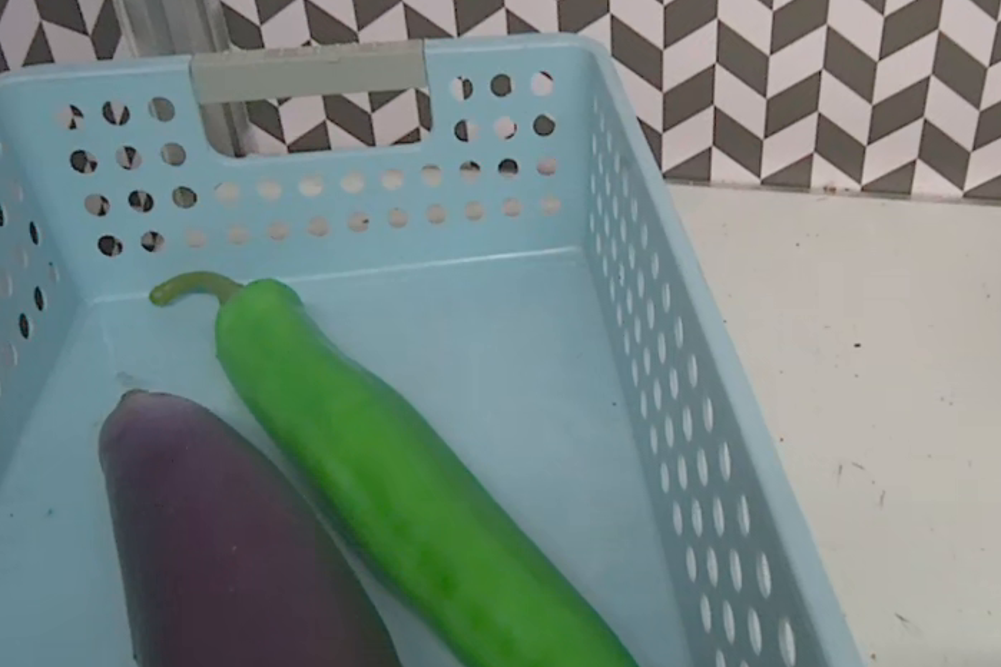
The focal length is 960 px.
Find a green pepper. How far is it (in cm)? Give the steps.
Pixel: (424, 523)
Edge pixels: (400, 593), (499, 504)
Span in pixels = √((499 - 400)² + (593 - 504)²) = 133 px
Physical span ≈ 3.3 cm
Depth = focal length · physical span / span in pixels = 960 · 3.3 / 133 = 23.8 cm
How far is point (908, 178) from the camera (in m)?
0.473
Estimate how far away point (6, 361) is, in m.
0.311
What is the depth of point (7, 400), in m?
0.308
